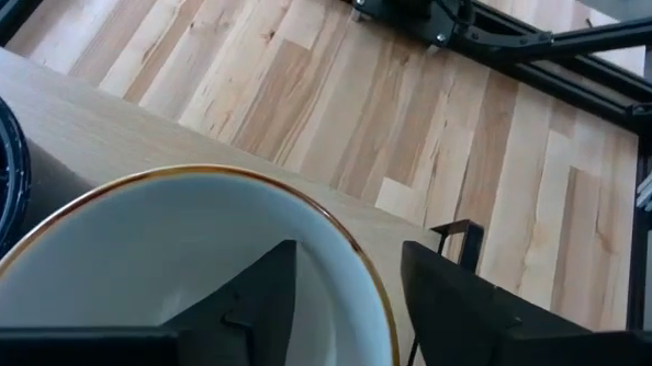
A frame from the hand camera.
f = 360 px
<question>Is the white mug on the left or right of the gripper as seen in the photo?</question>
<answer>Left.</answer>
